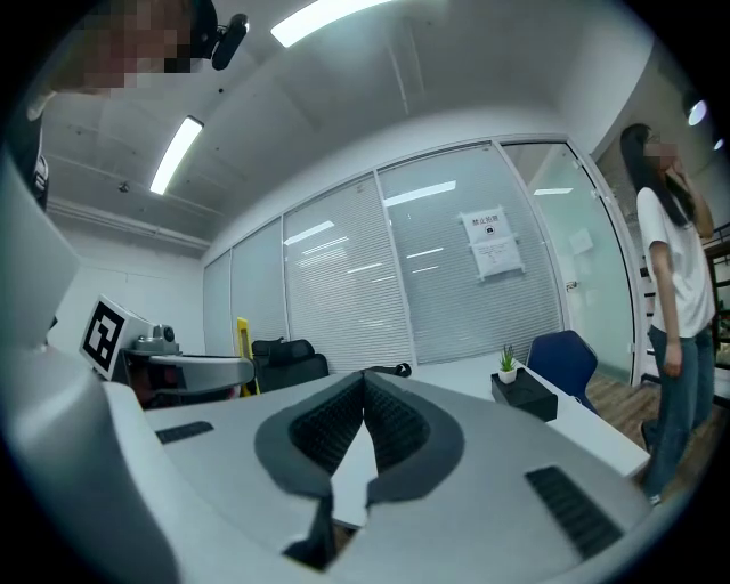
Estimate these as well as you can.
Q1. What's the distance from my viewpoint to the spot at pixel (249, 202) in feet? Reply in plain English.
A1. The picture puts the spot at pixel (249, 202) at a depth of 6.6 feet.

Q2. distance from camera to the spot at pixel (254, 186) in feet? Reply in plain English.
A2. Looking through the camera, the spot at pixel (254, 186) is about 6.6 feet away.

Q3. Work out how far the spot at pixel (302, 379) is from the camera's viewpoint. Answer in feet. Reply in plain English.
A3. Measured from the camera, the spot at pixel (302, 379) is 3.7 feet away.

Q4. Does the spot at pixel (265, 356) appear deeper in the image than the spot at pixel (497, 228)?
A4. Yep.

Q5. What is the distance between the camera and the spot at pixel (421, 298) in feet? Reply in plain English.
A5. Along the camera's viewing axis, the spot at pixel (421, 298) is 3.7 feet out.

Q6. Can you estimate how far the spot at pixel (497, 228) is from the spot at pixel (302, 379) in feet? Reply in plain English.
A6. Going straight from the spot at pixel (302, 379) to the spot at pixel (497, 228) covers 5.7 feet.

Q7. How far apart are the spot at pixel (254, 186) and the spot at pixel (421, 298) in real space, point to point in feet? Reply in plain English.
A7. Between the spot at pixel (254, 186) and the spot at pixel (421, 298), the distance is 8.7 feet.

